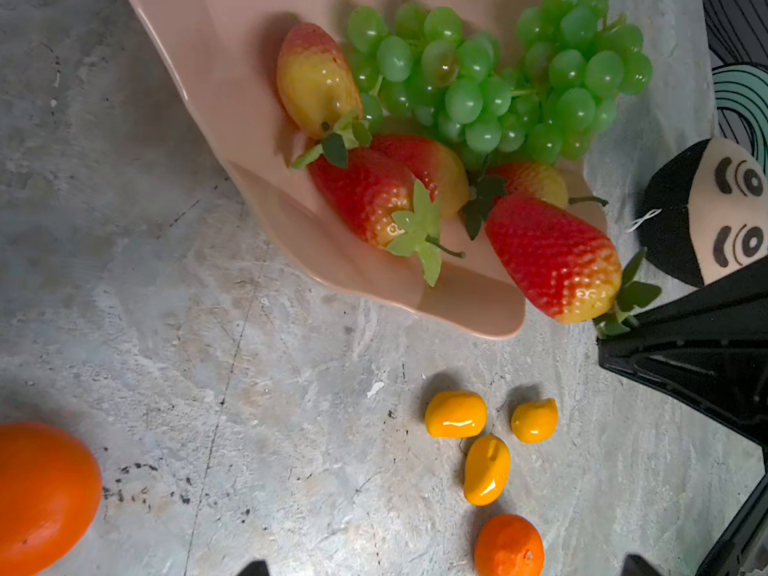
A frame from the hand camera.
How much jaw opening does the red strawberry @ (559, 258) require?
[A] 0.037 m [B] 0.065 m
A

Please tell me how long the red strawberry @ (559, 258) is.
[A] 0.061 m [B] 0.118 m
A

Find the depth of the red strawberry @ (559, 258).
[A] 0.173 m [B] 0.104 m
A

